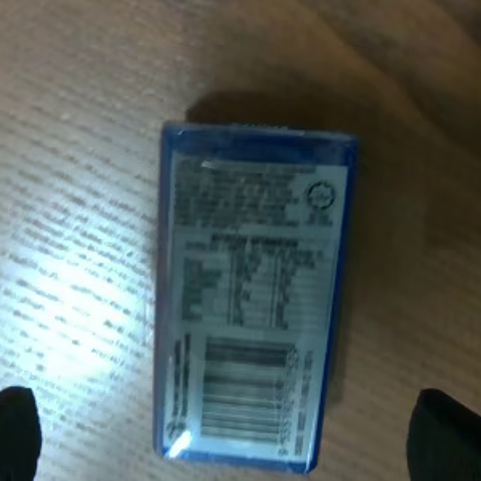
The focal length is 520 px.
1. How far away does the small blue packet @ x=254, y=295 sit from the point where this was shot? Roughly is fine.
4 in
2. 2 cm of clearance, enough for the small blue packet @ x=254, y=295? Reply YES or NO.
NO
